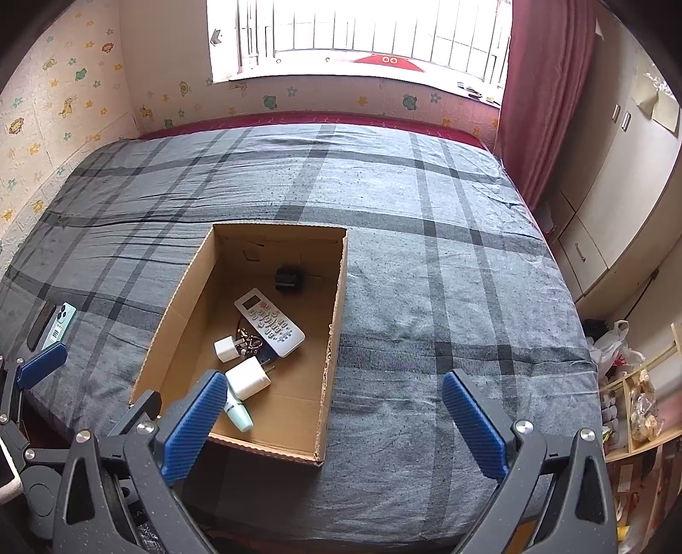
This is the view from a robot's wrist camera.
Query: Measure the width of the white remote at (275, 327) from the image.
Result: 4.5cm
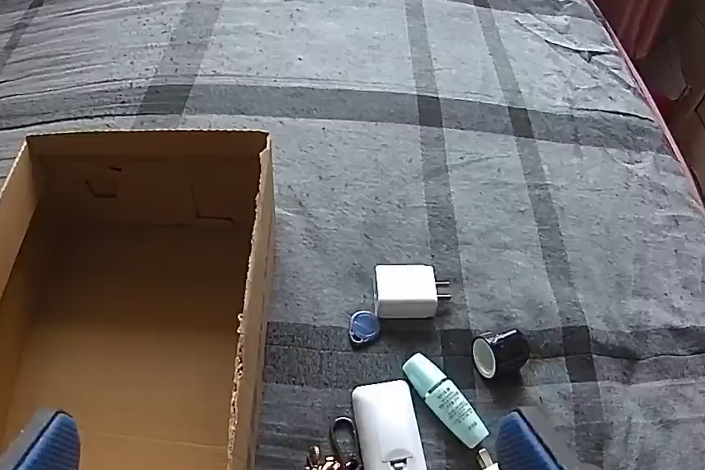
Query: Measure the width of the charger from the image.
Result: 5.7cm
